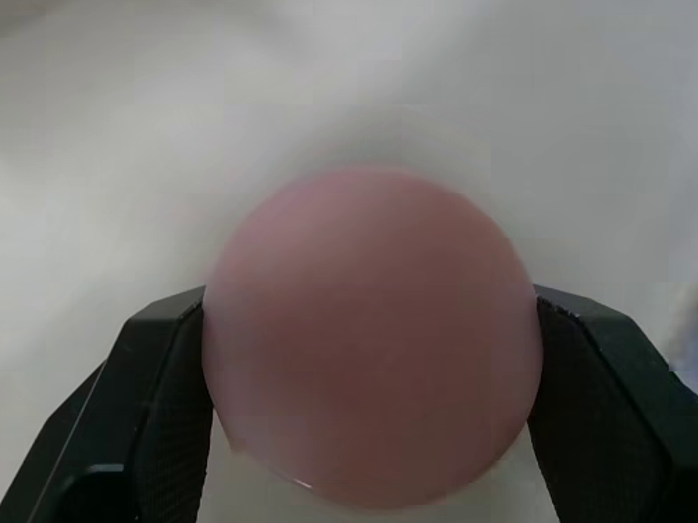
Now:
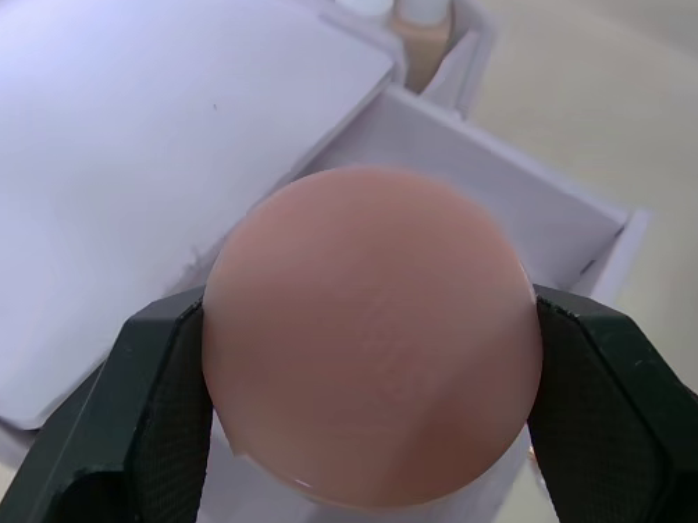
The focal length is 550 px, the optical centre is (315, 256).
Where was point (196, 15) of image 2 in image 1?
out of view
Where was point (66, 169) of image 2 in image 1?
out of view
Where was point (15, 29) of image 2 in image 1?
out of view
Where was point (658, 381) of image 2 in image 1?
on the gripper
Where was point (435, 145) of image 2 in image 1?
out of view
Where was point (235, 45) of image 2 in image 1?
out of view
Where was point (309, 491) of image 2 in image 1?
moved
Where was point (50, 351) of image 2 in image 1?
out of view
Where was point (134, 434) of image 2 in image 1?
on the gripper
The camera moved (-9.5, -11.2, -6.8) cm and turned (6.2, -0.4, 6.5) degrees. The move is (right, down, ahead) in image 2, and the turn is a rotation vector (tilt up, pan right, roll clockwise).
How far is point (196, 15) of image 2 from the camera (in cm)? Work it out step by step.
Same point in image 1: out of view, so can't triangulate
Depth by eye ≈ 19.0 cm
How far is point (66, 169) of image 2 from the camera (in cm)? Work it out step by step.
Same point in image 1: out of view, so can't triangulate
Depth by eye ≈ 15.2 cm
